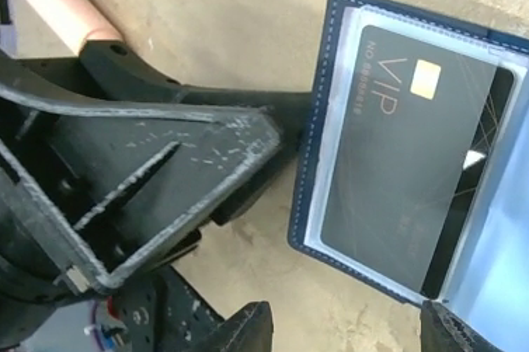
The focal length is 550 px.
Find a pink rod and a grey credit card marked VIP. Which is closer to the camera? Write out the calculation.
Pink rod: pixel (70, 21), depth ≈ 35.3 cm
Grey credit card marked VIP: pixel (418, 93), depth ≈ 17.6 cm
Comparison: 17.6 < 35.3
Closer to the camera: grey credit card marked VIP
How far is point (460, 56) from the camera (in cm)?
16.5
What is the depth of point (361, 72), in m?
0.183
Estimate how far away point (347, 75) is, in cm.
18.7
